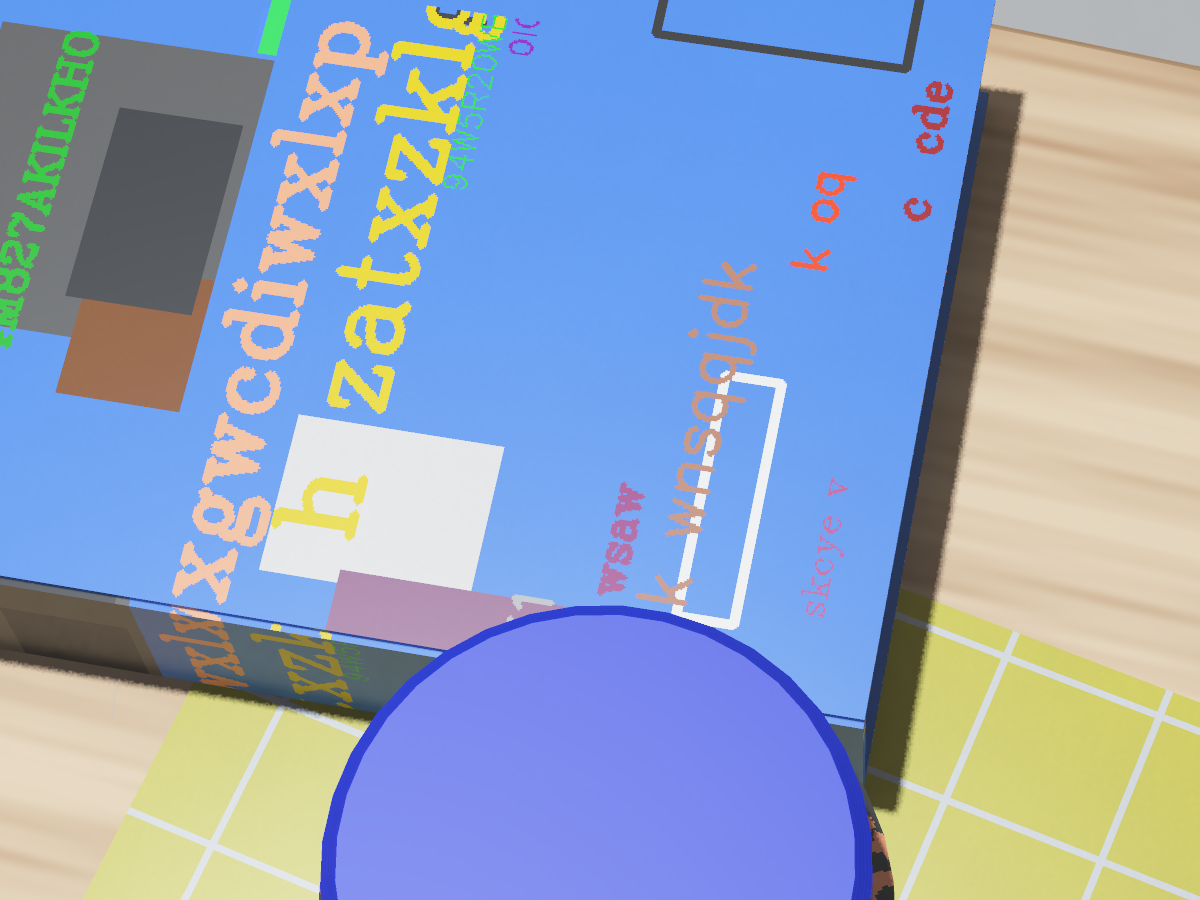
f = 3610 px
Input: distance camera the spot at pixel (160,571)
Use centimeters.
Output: 52 centimeters
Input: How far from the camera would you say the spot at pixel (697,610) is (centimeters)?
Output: 51 centimeters
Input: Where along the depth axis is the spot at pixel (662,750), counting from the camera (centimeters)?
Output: 41 centimeters
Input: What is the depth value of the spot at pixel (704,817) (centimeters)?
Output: 41 centimeters
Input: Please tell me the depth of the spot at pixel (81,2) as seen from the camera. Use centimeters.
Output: 56 centimeters
